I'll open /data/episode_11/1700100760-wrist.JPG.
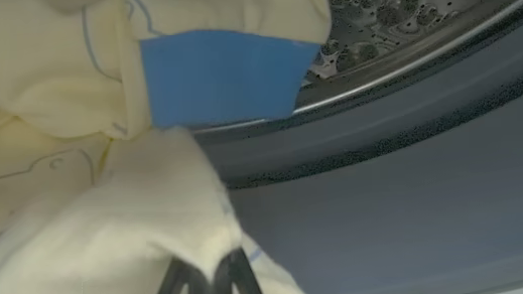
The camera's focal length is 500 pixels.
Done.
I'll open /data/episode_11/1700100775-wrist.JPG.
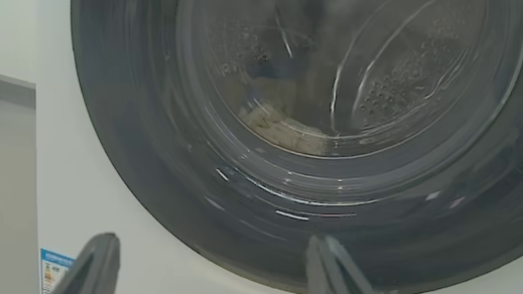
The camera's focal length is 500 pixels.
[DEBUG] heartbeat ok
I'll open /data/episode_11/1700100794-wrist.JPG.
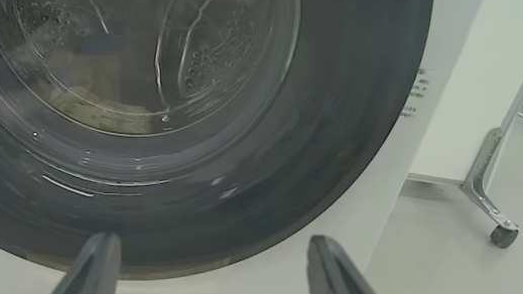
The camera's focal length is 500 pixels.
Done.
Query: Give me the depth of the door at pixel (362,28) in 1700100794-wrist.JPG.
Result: The distance between the lens and the door at pixel (362,28) in 1700100794-wrist.JPG is 15.7in.
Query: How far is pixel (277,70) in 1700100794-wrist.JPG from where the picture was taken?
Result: From the lens, pixel (277,70) in 1700100794-wrist.JPG is about 17.6in away.
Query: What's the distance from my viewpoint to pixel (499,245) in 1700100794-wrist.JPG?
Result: Pixel (499,245) in 1700100794-wrist.JPG sits 47.2in from the camera.
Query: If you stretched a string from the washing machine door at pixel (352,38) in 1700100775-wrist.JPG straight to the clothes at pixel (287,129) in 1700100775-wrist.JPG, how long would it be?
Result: The clothes at pixel (287,129) in 1700100775-wrist.JPG lies at a distance from the washing machine door at pixel (352,38) in 1700100775-wrist.JPG of about 4.3in.
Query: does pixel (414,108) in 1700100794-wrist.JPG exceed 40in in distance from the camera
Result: Nope
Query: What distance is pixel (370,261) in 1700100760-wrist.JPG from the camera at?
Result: Pixel (370,261) in 1700100760-wrist.JPG is at a depth of 6.8in.
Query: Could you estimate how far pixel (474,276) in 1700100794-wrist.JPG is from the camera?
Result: Along the camera's viewing axis, pixel (474,276) in 1700100794-wrist.JPG is 41.6in out.
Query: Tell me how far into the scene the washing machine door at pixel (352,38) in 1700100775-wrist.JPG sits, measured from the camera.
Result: In camera coordinates, the washing machine door at pixel (352,38) in 1700100775-wrist.JPG has a depth of 18.5in.
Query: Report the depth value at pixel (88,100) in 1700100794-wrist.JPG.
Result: Pixel (88,100) in 1700100794-wrist.JPG is at a depth of 18.2in.
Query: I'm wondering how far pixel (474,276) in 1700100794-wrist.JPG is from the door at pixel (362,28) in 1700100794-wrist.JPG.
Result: A straight line from the door at pixel (362,28) in 1700100794-wrist.JPG to pixel (474,276) in 1700100794-wrist.JPG would be 33.0in long.
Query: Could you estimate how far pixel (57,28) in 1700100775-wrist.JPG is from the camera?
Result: The depth of pixel (57,28) in 1700100775-wrist.JPG is 18.7in.
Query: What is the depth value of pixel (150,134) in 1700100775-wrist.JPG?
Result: Pixel (150,134) in 1700100775-wrist.JPG has a depth from the camera of 19.0in.
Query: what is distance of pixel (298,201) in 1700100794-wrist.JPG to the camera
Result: By my estimate, pixel (298,201) in 1700100794-wrist.JPG is 17.8in from the camera.
